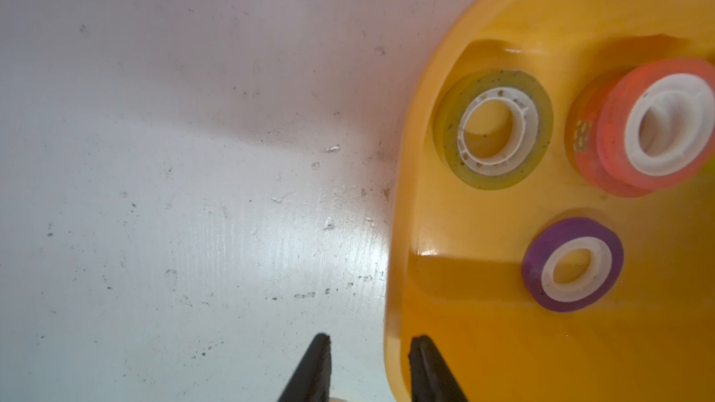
**How far must the jaws travel forward to reach the level of the slim purple roll @ (579, 226)?**
7.2 cm

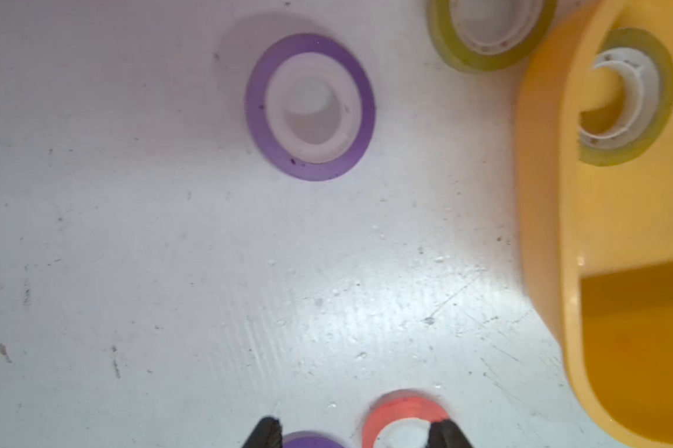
**How far must the jaws travel forward to reach the level of the purple roll @ (306, 57)?**
11.4 cm

